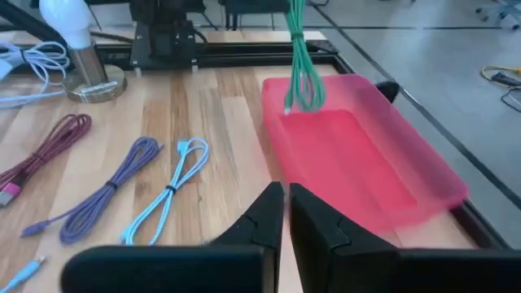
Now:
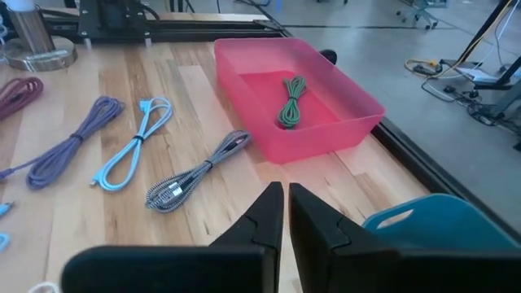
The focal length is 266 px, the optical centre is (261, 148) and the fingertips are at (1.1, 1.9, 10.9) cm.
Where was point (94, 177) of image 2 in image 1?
[122, 234]
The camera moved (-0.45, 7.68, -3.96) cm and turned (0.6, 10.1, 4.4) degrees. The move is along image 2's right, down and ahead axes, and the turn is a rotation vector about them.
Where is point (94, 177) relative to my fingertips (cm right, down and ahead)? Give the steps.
In image 1: (122, 234)
Lens distortion: small
Without the rotation = (122, 234) rotated by (-0.6, -10.1, -4.4) degrees = (63, 261)
Shift in y = 261 - 177 = 84 px
Pixels from centre = 261 - 148 = 113 px
Depth = (focal length * move down - pixels from centre * move ahead) / shift = (266 * 7.68 - 113 * (-3.96)) / 84 = (2042.88 - (-447.48)) / 84 = 2490.36 / 84 = 29.6 cm
Right of the camera ≈ -18.8 cm
Down from the camera ≈ 3.2 cm
Offset = (right, down, depth) - fingertips = (-18.8, 3.2, 29.6) - (1.1, 1.9, 10.9) = (-19.9, 1.3, 18.7) cm
If I closed now, would that point be between the fingertips? no
